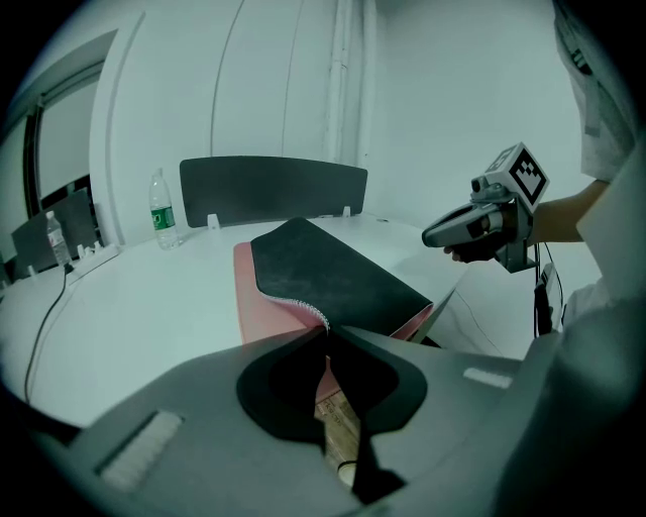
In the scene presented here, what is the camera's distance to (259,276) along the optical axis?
0.250 m

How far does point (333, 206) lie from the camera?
70.6 cm

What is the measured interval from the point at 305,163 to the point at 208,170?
35.3 cm

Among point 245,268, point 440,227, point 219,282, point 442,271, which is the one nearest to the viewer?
point 440,227

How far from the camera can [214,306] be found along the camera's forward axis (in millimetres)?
186

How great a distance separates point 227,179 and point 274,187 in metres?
0.169

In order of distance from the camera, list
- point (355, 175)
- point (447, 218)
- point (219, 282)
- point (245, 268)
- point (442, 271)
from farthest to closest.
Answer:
point (355, 175), point (442, 271), point (245, 268), point (219, 282), point (447, 218)

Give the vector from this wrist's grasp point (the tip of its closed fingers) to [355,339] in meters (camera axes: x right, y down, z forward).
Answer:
(0.010, -0.005, -0.029)

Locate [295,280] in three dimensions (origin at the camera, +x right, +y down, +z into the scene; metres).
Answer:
(-0.044, 0.036, 0.220)

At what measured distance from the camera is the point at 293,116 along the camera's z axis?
53.0 centimetres

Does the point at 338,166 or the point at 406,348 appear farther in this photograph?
the point at 338,166

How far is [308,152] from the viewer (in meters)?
0.643

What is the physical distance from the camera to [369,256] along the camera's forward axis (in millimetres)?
376

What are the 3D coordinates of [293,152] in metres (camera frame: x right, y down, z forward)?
(-0.145, -0.472, 0.612)

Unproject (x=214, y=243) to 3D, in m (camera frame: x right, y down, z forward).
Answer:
(-0.311, -0.034, 0.375)

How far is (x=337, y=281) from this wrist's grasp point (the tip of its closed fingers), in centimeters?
11.0

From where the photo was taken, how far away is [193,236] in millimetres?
413

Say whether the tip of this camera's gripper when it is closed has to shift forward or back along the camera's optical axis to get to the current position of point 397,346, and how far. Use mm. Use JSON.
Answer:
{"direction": "back", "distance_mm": 42}

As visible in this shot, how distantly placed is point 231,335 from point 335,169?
68.6 cm

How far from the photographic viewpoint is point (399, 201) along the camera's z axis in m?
0.820

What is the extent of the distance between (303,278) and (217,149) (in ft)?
2.089

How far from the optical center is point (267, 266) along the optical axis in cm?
26.1

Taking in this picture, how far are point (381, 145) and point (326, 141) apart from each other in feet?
1.357

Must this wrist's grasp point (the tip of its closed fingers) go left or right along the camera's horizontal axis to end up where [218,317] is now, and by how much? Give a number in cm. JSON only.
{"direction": "left", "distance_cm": 15.0}

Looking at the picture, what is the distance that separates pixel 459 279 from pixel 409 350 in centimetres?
38.5

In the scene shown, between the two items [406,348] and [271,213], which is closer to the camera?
[406,348]

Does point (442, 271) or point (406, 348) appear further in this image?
point (442, 271)
